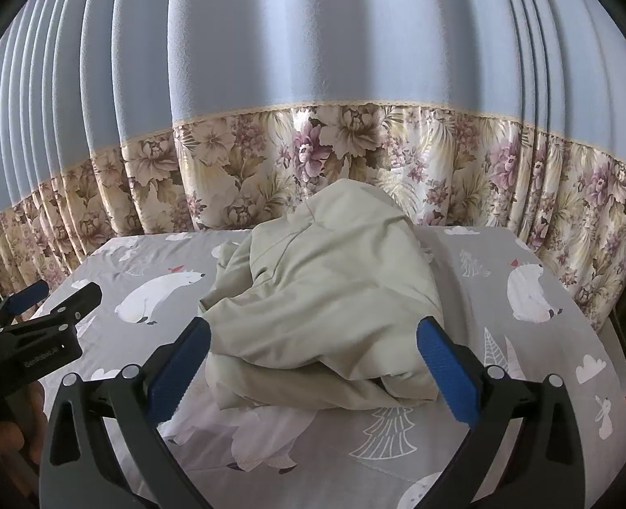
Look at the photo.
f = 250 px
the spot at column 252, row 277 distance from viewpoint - 29 centimeters
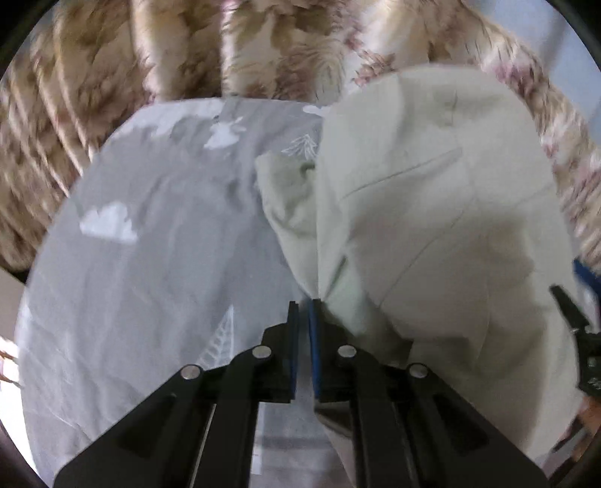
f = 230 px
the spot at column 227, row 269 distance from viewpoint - 14 centimeters
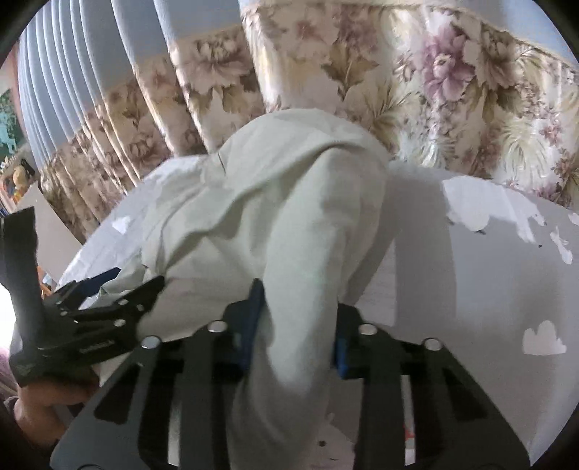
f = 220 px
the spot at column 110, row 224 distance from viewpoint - 34 centimeters
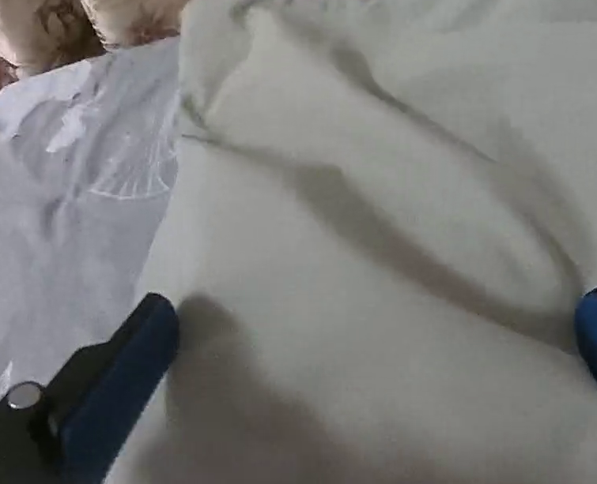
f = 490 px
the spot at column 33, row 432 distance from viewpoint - 7 centimeters
